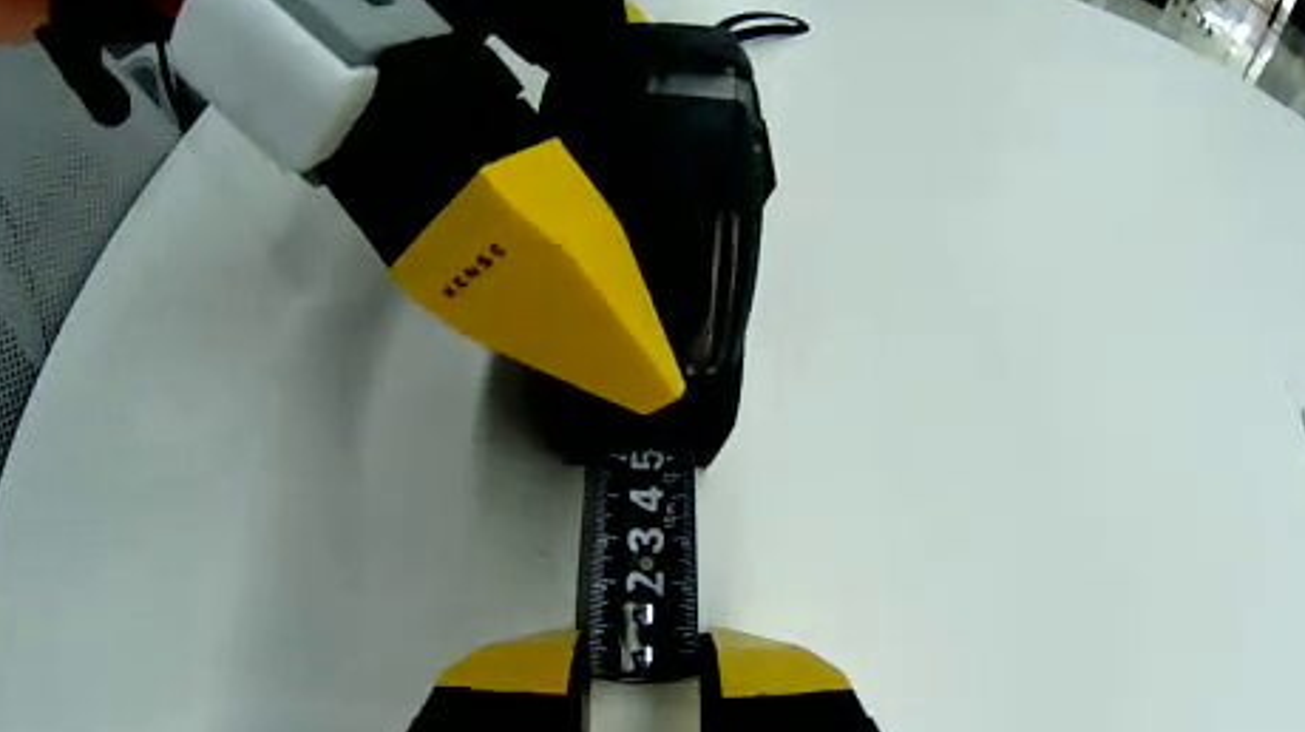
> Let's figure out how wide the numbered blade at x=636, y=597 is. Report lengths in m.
0.023 meters, roughly.
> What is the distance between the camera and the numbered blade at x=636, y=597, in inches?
4.4 inches from the camera.
